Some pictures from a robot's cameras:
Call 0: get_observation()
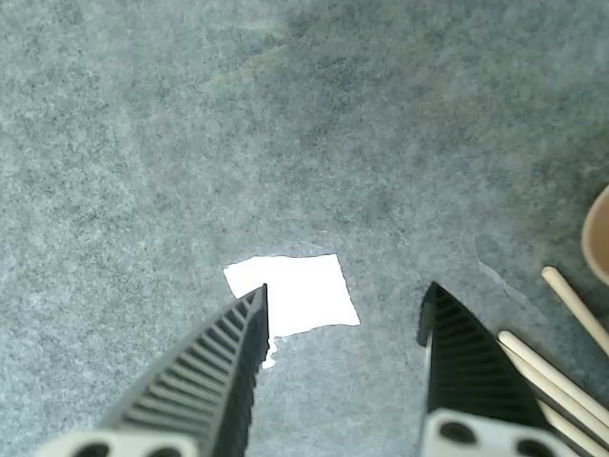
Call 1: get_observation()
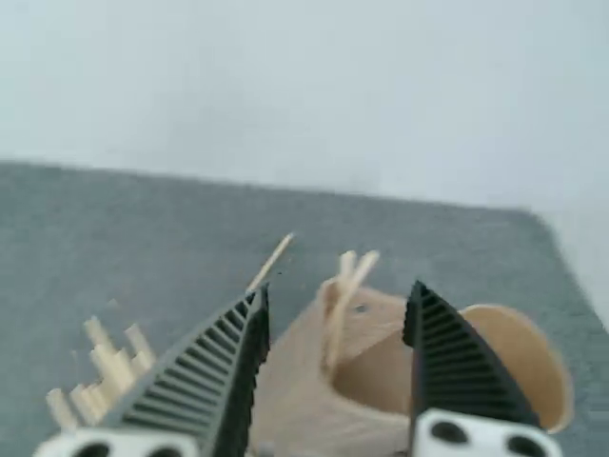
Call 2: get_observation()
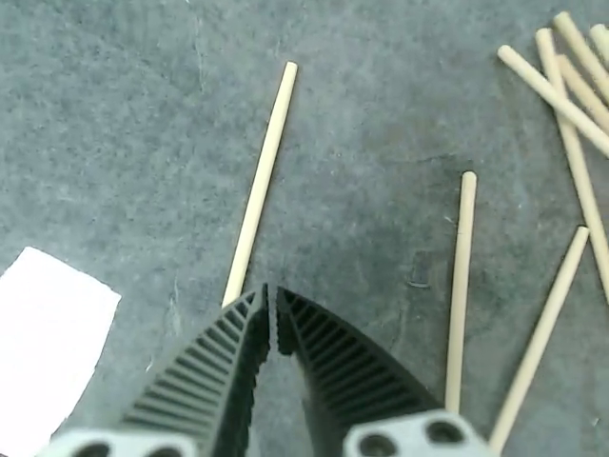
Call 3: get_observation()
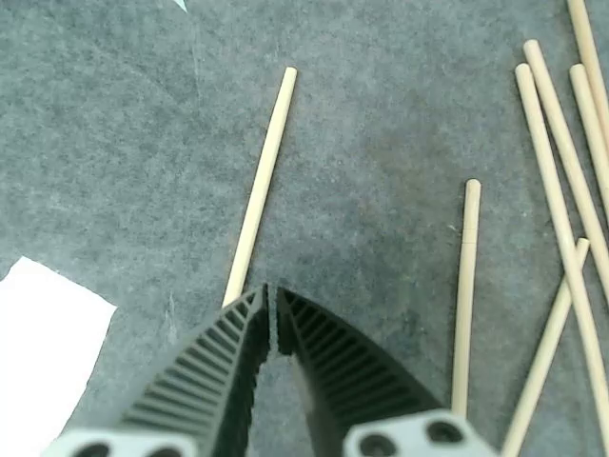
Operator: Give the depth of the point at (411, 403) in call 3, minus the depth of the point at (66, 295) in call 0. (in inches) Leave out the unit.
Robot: -4.5
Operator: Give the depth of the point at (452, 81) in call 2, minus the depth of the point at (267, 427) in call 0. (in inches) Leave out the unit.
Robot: -1.2
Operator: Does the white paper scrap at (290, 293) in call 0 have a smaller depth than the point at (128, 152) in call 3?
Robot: no
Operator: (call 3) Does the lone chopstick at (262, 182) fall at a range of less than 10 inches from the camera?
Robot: yes
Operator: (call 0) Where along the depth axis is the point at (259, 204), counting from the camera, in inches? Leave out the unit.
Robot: 7.0
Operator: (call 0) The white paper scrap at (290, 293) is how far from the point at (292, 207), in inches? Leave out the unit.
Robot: 1.5
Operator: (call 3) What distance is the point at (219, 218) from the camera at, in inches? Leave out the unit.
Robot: 6.2
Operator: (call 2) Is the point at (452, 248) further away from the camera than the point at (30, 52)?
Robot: yes
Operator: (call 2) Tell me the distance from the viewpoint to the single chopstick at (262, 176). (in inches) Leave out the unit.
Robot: 6.5
